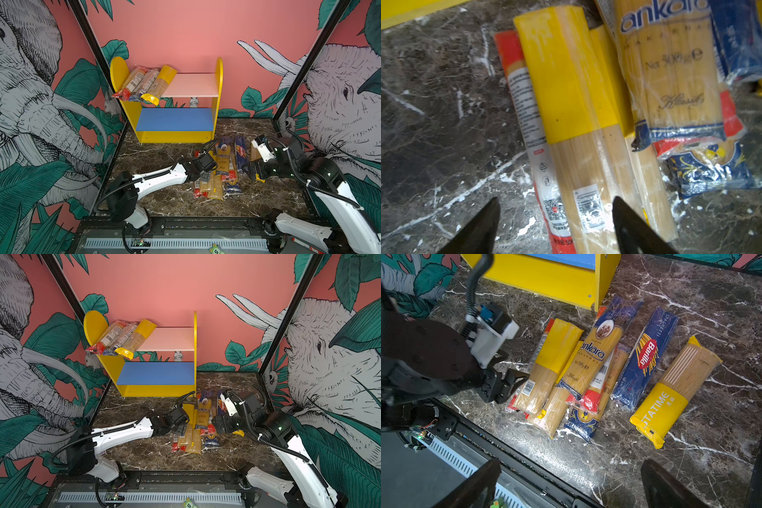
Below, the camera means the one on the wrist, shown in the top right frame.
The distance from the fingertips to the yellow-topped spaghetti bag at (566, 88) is 10 centimetres.
